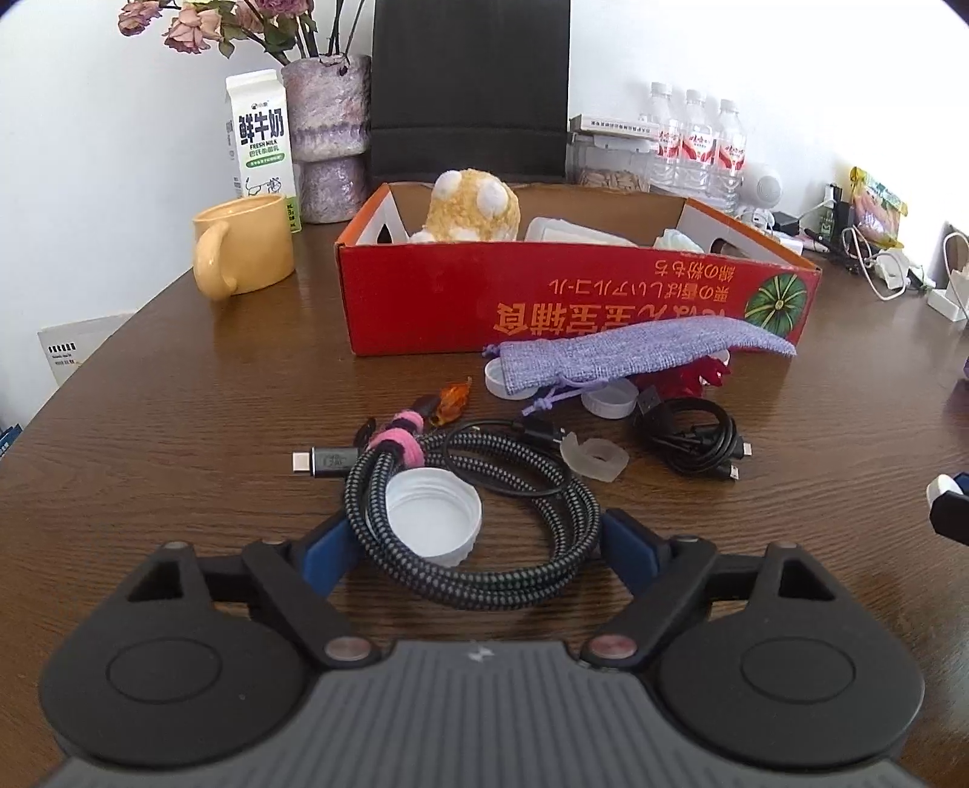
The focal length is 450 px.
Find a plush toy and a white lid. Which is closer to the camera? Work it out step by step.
Plush toy: at (472, 206), depth ~ 26.5 cm
White lid: at (613, 400), depth ~ 22.1 cm
Comparison: 22.1 < 26.5
Answer: white lid
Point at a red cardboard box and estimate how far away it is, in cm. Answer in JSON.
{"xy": [409, 296], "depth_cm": 24.7}
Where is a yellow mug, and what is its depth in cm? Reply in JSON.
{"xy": [243, 242], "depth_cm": 34.0}
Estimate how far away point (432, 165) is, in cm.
53.4
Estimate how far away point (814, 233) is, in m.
0.647
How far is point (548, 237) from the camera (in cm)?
32.8
